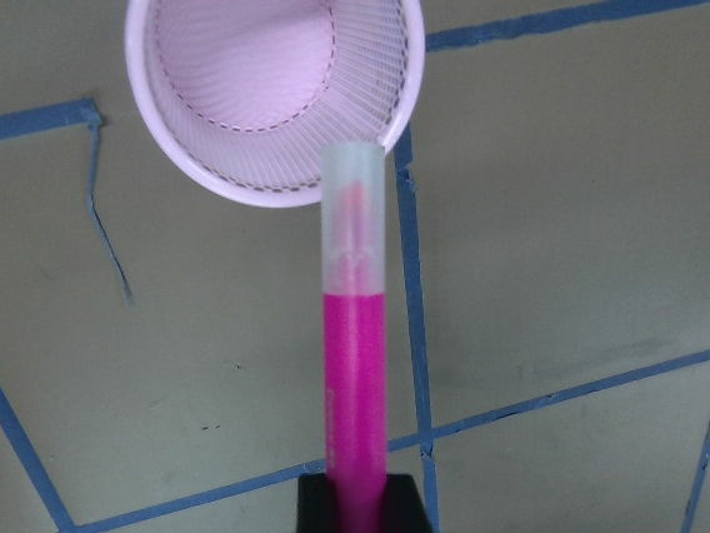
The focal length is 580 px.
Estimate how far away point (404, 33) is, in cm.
18.2
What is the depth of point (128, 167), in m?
0.272
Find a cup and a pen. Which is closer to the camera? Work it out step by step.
Cup: at (274, 88), depth ≈ 26.1 cm
Pen: at (354, 363), depth ≈ 14.3 cm
Compare the depths: 14.3 < 26.1
Closer to the camera: pen
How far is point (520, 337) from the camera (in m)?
0.374
